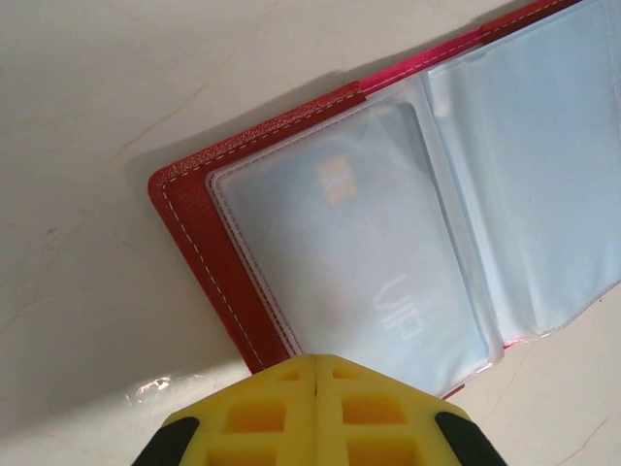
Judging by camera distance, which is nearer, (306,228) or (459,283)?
(306,228)

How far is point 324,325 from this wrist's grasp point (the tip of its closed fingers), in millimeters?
17

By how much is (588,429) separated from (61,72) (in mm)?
225

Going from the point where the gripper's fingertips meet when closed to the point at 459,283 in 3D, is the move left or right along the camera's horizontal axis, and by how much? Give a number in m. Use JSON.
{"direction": "right", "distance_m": 0.046}

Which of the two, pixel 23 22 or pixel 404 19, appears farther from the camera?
pixel 404 19

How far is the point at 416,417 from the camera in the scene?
0.062m

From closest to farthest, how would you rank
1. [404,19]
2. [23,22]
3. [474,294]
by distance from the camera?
[23,22] → [404,19] → [474,294]

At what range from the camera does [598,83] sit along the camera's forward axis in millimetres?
123

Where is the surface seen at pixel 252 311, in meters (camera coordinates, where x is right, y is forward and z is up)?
(-0.016, 0.102, -0.021)

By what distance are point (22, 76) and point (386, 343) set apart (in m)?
0.112

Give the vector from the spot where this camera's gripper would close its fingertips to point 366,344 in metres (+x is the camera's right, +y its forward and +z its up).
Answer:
(0.015, 0.020, 0.002)

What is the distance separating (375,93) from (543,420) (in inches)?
5.76

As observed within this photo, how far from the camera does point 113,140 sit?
0.086 m

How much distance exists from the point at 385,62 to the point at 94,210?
0.271ft

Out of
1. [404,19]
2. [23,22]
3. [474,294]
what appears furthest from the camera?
[474,294]

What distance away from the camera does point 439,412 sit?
63 millimetres

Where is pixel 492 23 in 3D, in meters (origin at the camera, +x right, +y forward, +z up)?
(0.053, 0.110, 0.061)

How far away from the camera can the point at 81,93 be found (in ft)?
0.271

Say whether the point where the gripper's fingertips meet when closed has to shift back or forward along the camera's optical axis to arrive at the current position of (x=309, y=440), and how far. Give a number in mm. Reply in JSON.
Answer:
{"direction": "back", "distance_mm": 37}

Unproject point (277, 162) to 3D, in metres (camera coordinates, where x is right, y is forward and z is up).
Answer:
(-0.008, 0.097, 0.018)

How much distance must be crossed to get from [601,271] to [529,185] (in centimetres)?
5.1

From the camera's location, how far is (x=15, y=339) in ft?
0.289

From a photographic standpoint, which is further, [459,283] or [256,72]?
[459,283]

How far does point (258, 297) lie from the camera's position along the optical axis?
10.2cm

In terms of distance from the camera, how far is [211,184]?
0.305ft

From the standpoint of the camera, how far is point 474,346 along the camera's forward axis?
13.0 centimetres

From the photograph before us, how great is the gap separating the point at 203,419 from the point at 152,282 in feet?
0.142
